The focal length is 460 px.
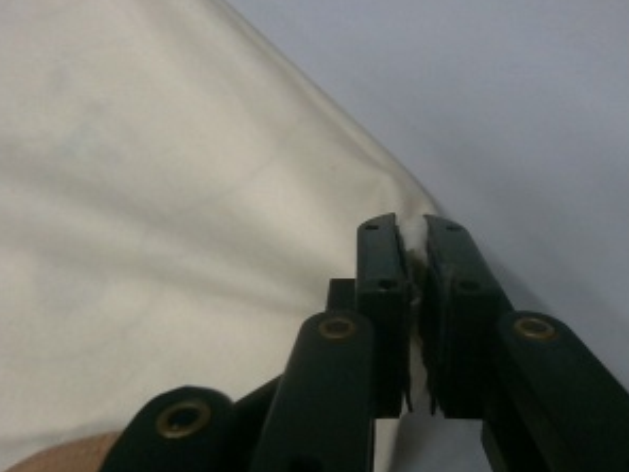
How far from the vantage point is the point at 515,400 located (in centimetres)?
6.2

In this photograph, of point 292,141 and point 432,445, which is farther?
point 292,141

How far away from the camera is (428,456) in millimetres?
104

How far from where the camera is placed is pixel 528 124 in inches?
5.12

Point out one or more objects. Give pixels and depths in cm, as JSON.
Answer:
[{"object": "cream fabric", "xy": [105, 190], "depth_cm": 15.5}]

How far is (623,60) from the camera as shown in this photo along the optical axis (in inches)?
5.18

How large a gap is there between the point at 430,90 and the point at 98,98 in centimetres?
11.3

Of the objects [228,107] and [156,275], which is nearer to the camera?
[156,275]

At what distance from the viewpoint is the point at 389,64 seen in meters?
0.147

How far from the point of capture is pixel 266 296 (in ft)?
0.408

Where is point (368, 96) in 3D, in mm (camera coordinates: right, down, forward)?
(17, -44, 144)

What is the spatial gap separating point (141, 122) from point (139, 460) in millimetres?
129

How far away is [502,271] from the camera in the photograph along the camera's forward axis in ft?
0.380

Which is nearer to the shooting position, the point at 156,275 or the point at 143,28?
the point at 156,275

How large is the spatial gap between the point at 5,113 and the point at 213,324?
11.5 centimetres

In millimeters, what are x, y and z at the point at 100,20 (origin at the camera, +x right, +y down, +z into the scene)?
(-80, -81, 181)

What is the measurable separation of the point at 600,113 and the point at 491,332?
9.3 centimetres

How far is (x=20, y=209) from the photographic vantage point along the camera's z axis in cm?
15.6
